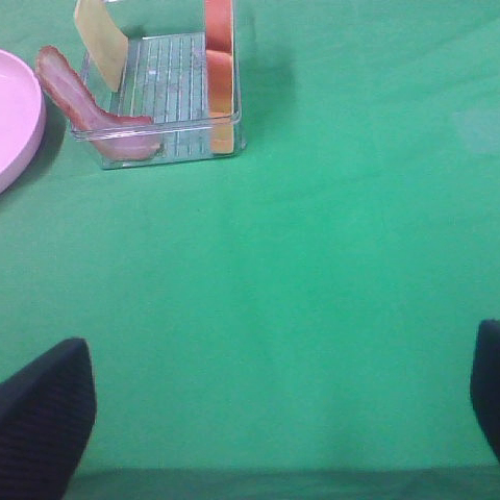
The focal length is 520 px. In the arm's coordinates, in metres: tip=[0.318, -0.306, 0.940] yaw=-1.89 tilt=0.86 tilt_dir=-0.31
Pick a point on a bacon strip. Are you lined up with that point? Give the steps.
Bacon strip: at (63, 83)
Spot straight below the gripper: (268, 454)
Error right in the picture ≈ -0.152 m
Error up in the picture ≈ 0.253 m
Picture right, in the arm's axes = (cos(yaw), sin(yaw)) = (cos(-1.89), sin(-1.89)) = (-0.314, -0.949)
Picture up, in the arm's axes = (-sin(yaw), cos(yaw)) = (0.949, -0.314)
Move = error right · picture right + error up · picture up = -0.152 · (-0.314, -0.949) + 0.253 · (0.949, -0.314) = (0.288, 0.065) m
New position = tip + move = (0.318, -0.306) + (0.288, 0.065) = (0.606, -0.241) m
Distance to move = √(0.288² + 0.065²) = 0.295 m
Lined up (within 0.02 m)? 0.295 ≥ 0.02, so no
